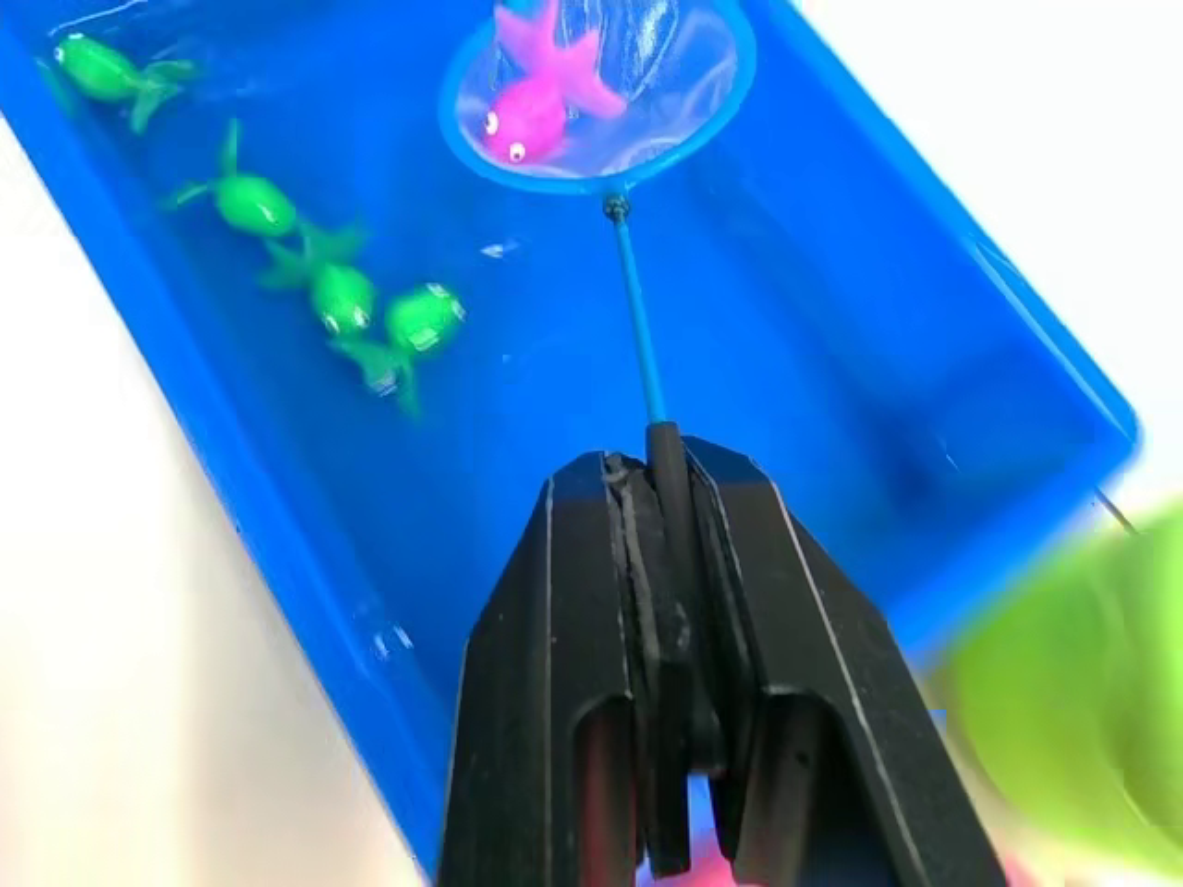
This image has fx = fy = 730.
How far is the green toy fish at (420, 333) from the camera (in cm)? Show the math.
Real size ≈ 3.4 cm
Opposite edges: (369, 385), (455, 299)
Apparent size = √((455 - 369)² + (385 - 299)²) = 122 px
Distance from the camera = focal length · real size / apparent size = 730 · 3.4 / 122 = 20.3 cm
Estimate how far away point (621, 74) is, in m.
0.170
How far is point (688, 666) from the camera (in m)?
0.063
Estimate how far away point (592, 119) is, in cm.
16.7
